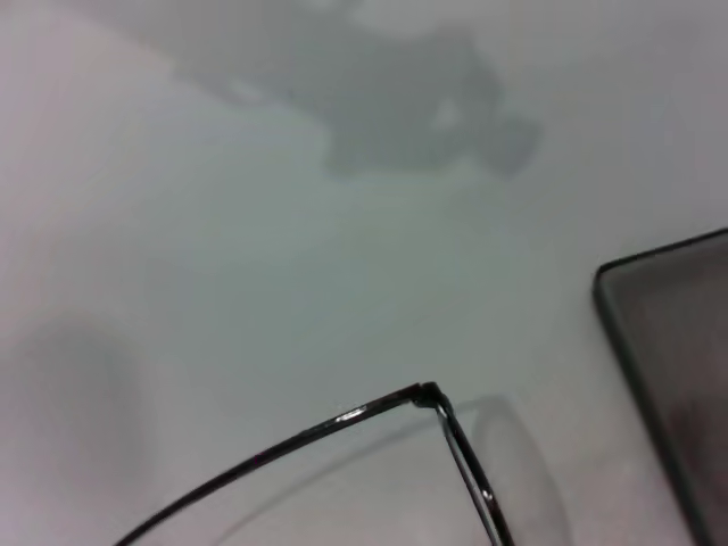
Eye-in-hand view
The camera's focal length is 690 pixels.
Say which is more distant from the camera: pixel (634, 451) or pixel (427, 245).
Answer: pixel (427, 245)
Given the case located at (672, 364) and pixel (647, 113), return the one farther from the camera.
Answer: pixel (647, 113)
Please report the distance between the lens and pixel (614, 288). Report lengths in m. Just the number.
Answer: 0.258
Of the two, pixel (511, 509) and pixel (313, 348), which is closest to the camera?
Answer: pixel (511, 509)
